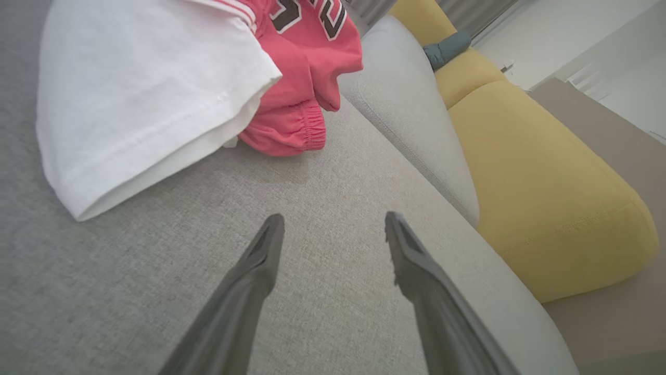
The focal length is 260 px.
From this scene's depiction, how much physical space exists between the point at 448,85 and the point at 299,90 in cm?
187.3

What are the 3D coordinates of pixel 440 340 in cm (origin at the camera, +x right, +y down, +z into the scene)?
(2.7, 3.6, 6.4)

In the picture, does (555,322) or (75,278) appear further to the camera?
(555,322)

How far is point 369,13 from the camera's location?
3.053 meters

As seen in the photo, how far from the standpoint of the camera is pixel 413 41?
6.485 feet

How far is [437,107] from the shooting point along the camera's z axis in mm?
1009

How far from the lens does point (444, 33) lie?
2.217 metres

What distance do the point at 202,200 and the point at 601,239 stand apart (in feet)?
2.824

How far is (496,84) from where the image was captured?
4.413ft

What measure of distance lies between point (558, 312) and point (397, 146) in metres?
0.716

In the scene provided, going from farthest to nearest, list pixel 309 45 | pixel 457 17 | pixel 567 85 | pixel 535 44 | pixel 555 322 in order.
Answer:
pixel 457 17 → pixel 535 44 → pixel 567 85 → pixel 555 322 → pixel 309 45

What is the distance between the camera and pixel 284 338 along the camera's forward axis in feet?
0.483

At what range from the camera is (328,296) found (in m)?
0.178

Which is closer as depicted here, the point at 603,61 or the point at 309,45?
the point at 309,45

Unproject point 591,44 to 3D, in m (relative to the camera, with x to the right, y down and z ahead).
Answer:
(1.511, -0.900, 1.382)

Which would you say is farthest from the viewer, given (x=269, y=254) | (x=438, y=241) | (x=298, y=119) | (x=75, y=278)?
(x=438, y=241)

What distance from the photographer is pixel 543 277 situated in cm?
69.2

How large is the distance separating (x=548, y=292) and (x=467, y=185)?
40.4cm

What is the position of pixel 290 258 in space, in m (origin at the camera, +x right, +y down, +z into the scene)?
(-0.029, 0.040, 0.173)

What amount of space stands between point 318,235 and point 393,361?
0.360 feet

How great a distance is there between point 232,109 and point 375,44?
1.058 meters

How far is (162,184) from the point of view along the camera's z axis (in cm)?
14.2

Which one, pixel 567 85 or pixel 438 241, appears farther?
pixel 567 85
